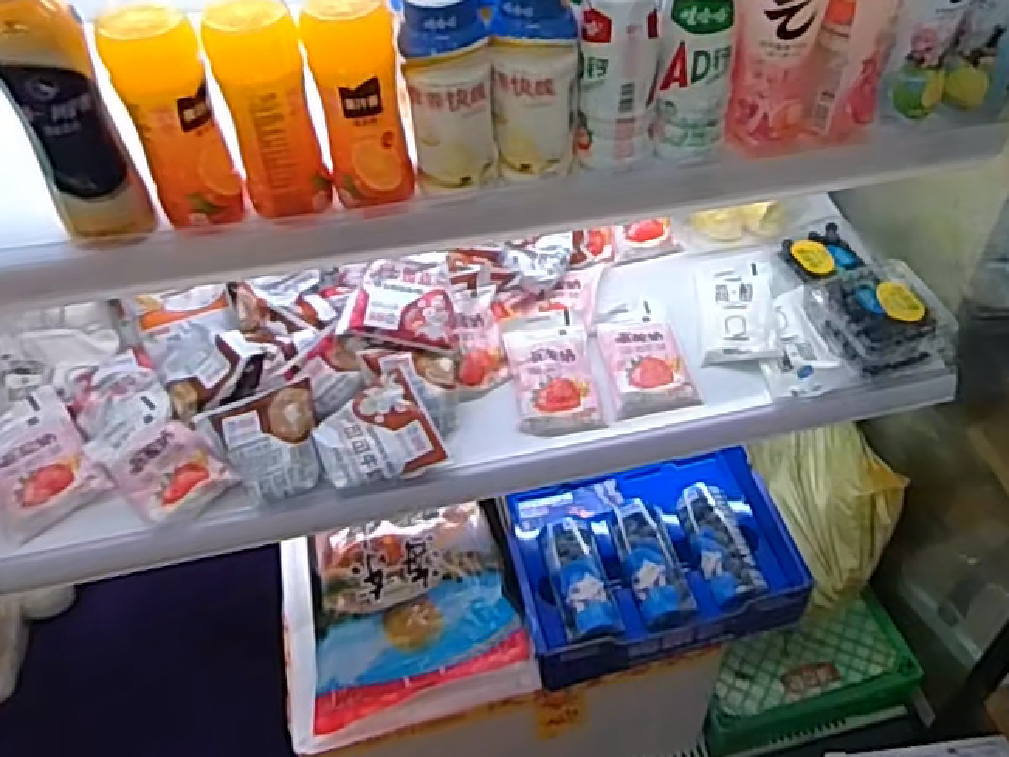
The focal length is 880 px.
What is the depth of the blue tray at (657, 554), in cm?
91.9
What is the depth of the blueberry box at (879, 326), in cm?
96.3
